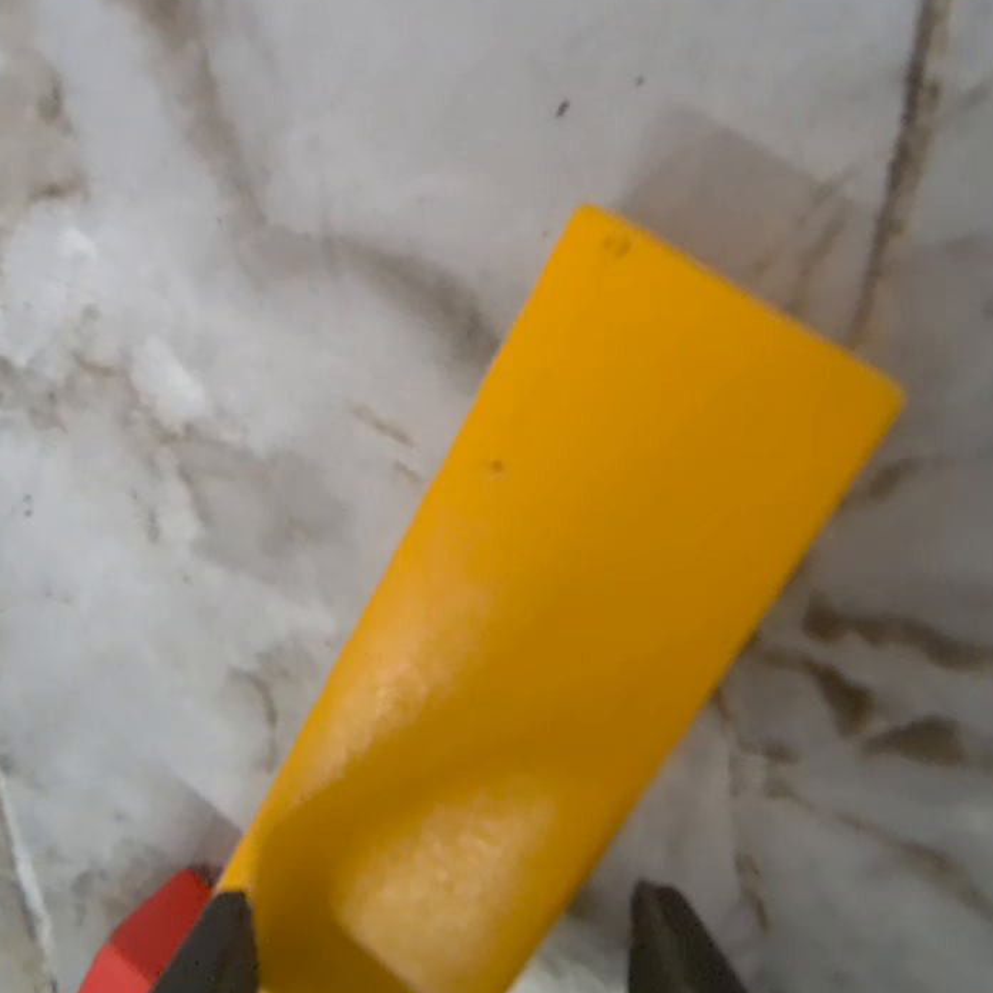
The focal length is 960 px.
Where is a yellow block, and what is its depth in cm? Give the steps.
Pixel: (671, 428)
Edges: (359, 623), (640, 791)
Size in the image = √((640 − 359)² + (791 − 623)²) = 327 px
True size ≈ 2.8 cm
Distance from the camera = focal length × true size ÷ size in the image = 960 × 2.8 ÷ 327 = 8.2 cm
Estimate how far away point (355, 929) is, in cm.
9.1
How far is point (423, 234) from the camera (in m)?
0.100
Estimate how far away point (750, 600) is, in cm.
7.7
